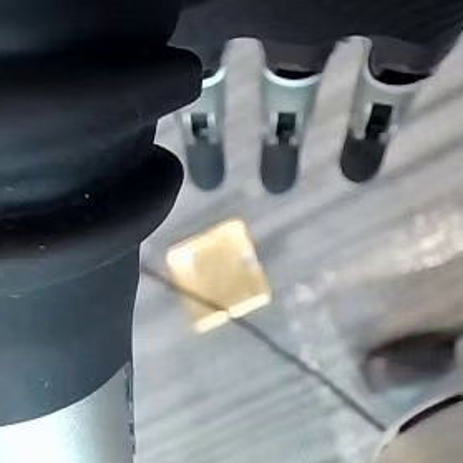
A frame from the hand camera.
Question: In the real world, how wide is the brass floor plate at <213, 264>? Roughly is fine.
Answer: Somewhere near 11 centimeters.

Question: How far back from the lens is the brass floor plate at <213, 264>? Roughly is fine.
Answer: It's 69 centimeters away.

